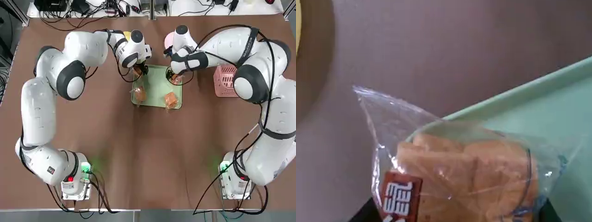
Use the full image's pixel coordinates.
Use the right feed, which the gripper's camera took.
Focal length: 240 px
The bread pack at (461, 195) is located 1.6 inches from the end effector's fingertips.
